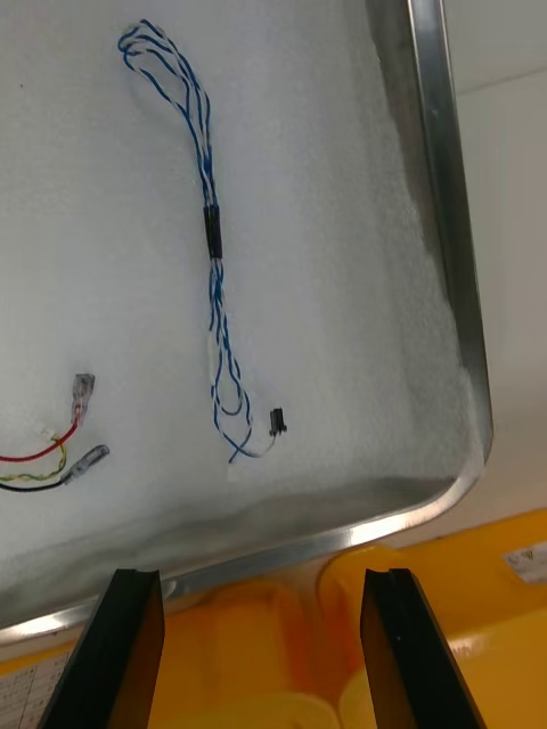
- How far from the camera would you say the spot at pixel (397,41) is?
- Depth: 0.145 m.
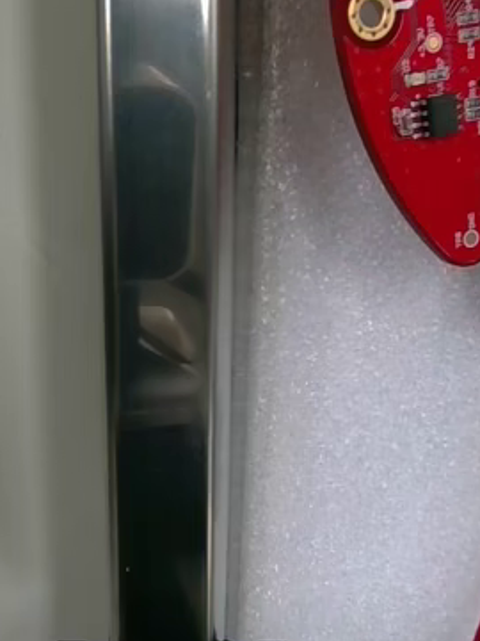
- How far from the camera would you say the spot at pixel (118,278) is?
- Depth: 0.074 m.
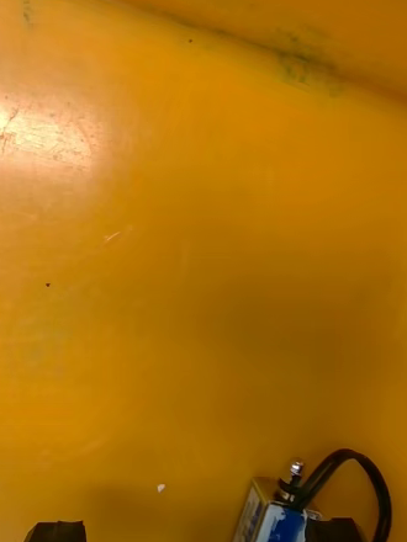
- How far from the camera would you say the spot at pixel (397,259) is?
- Depth: 0.130 m.
